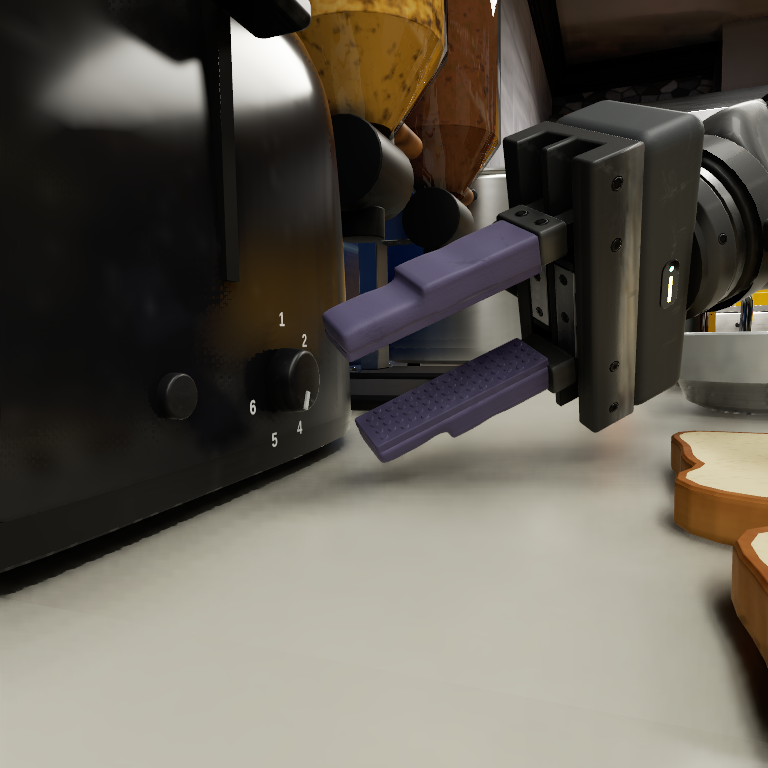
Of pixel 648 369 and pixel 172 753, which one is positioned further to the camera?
pixel 648 369

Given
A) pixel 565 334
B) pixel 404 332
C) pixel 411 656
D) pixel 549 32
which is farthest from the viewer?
pixel 549 32

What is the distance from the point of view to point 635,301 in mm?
216

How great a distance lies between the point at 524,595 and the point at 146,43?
0.552 ft

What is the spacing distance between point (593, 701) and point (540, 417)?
0.309 metres

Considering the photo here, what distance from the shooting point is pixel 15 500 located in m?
0.127

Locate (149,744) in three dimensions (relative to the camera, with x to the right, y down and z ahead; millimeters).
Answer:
(-31, 48, 81)

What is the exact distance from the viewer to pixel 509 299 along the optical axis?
3.036ft

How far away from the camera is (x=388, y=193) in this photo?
49.0 cm

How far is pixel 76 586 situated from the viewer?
13.3cm

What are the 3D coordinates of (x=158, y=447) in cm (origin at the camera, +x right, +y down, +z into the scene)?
(-6.1, 1.7, 16.4)

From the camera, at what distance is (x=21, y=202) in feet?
0.419

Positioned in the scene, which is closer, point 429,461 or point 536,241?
point 536,241

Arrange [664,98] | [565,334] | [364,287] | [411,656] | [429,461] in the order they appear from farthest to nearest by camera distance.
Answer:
[664,98], [364,287], [429,461], [565,334], [411,656]

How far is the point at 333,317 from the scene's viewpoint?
7.62 inches

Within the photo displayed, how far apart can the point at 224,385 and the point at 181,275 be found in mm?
37

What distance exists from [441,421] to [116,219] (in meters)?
0.125

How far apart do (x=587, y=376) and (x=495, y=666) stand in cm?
15.3

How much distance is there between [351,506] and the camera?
0.192 metres

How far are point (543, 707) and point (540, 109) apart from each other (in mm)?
4576

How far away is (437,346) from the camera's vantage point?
0.953 metres

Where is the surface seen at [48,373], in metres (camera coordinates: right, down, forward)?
(-0.074, -0.002, 0.133)

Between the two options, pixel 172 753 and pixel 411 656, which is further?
pixel 411 656
